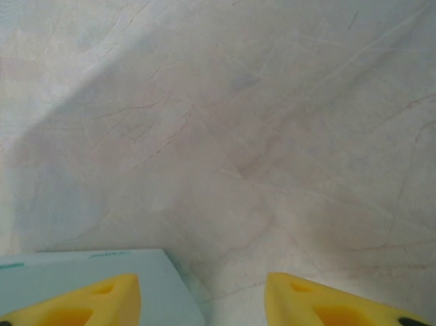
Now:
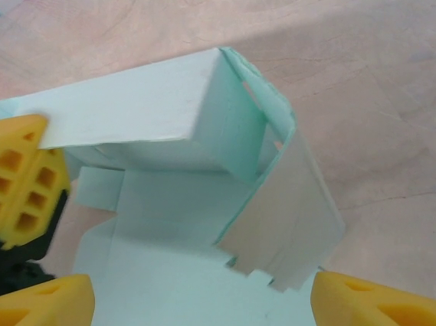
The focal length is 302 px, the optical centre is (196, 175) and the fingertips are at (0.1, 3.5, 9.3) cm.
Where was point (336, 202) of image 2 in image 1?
[208, 290]
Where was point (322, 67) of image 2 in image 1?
[156, 115]
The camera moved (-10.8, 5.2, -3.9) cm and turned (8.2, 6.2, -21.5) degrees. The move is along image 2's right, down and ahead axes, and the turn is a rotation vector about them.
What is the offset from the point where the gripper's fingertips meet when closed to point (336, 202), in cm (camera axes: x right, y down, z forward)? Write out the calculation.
Same point in image 1: (208, 290)
Lens distortion: small
Without the rotation = (208, 290) rotated by (-8.2, -6.2, 21.5) degrees = (121, 333)
Disparity in x = 121 - 336 = -215 px
Pixels from centre = 121 - 196 = -75 px
Depth = (focal length * move right - pixels from centre * move ahead) / disparity = (302 * (-10.8) - (-75) * (-3.9)) / (-215) = (-3261.6 - 292.5) / (-215) = -3554.1 / (-215) = 16.5 cm
Right of the camera = (x - centre x) * depth / focal length = (336 - 196) * 16.5 / 302 = 7.6 cm
Down from the camera = (y - centre y) * depth / focal length = (202 - 175) * 16.5 / 302 = 1.5 cm
Offset = (right, down, depth) - fingertips = (7.6, 1.5, 16.5) - (0.1, 3.5, 9.3) = (7.5, -2.0, 7.2) cm
Between the fingers? no
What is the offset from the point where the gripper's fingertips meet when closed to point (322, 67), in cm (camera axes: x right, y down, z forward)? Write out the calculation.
Same point in image 1: (156, 115)
Lens distortion: small
Without the rotation = (156, 115) rotated by (-8.2, -6.2, 21.5) degrees = (141, 141)
Disparity in x = 141 - 322 = -181 px
Pixels from centre = 141 - 196 = -55 px
Depth = (focal length * move right - pixels from centre * move ahead) / disparity = (302 * (-10.8) - (-55) * (-3.9)) / (-181) = (-3261.6 - 214.5) / (-181) = -3476.1 / (-181) = 19.2 cm
Right of the camera = (x - centre x) * depth / focal length = (322 - 196) * 19.2 / 302 = 8.0 cm
Down from the camera = (y - centre y) * depth / focal length = (67 - 175) * 19.2 / 302 = -6.9 cm
Offset = (right, down, depth) - fingertips = (8.0, -6.9, 19.2) - (0.1, 3.5, 9.3) = (7.9, -10.4, 9.9) cm
Between the fingers? no
